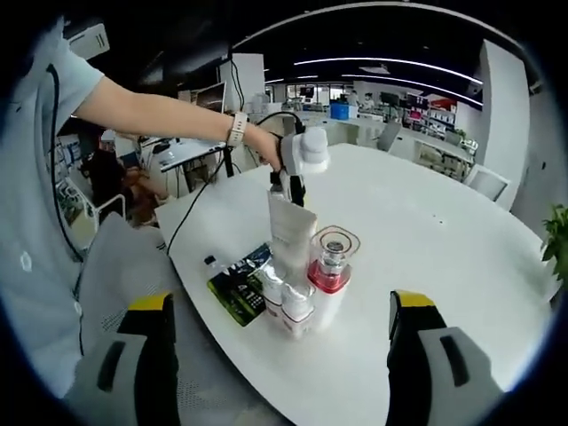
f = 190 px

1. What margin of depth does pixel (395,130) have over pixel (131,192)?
0.406m
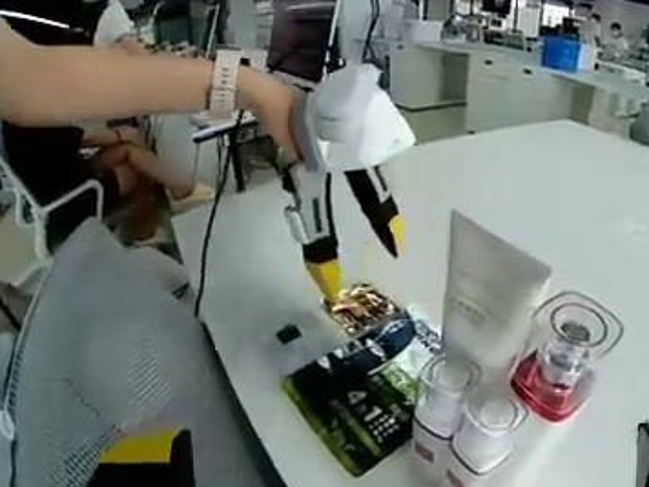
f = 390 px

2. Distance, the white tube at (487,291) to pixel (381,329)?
0.208m
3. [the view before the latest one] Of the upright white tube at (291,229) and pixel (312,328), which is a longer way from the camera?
pixel (312,328)
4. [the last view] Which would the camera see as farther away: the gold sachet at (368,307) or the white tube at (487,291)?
the gold sachet
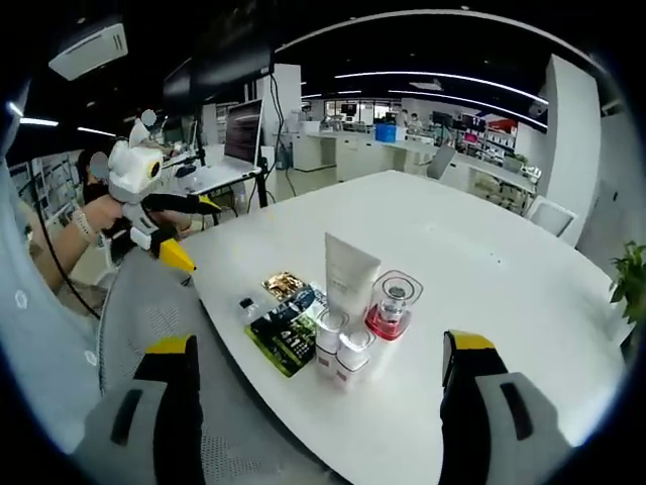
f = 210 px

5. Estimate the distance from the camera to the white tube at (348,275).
0.187m
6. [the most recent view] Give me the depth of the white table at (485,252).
0.463m
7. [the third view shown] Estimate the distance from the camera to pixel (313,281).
0.405m
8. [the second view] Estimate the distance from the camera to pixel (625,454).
0.200m
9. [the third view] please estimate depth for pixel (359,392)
0.221m
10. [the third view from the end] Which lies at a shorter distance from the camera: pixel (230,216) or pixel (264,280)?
pixel (264,280)
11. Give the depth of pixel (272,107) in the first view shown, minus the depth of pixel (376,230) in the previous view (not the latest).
2.874m
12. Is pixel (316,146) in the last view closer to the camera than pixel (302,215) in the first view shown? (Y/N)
N
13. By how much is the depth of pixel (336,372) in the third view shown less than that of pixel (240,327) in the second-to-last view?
0.183m
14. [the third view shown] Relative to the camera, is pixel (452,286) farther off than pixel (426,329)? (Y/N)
Y
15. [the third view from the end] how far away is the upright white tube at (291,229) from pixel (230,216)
0.340m
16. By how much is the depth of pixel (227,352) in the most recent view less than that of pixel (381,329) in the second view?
0.085m
